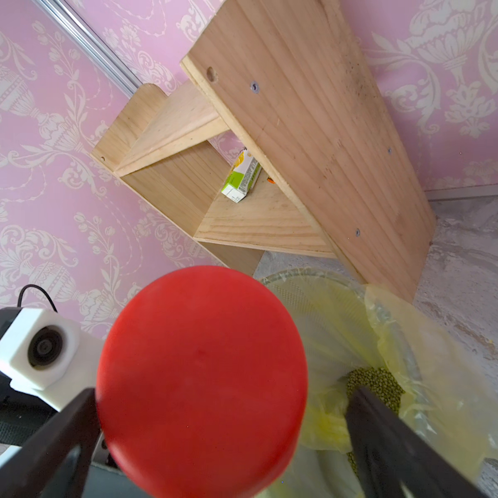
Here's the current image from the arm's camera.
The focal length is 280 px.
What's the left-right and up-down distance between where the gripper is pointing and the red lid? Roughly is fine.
1 centimetre to the left, 2 centimetres up
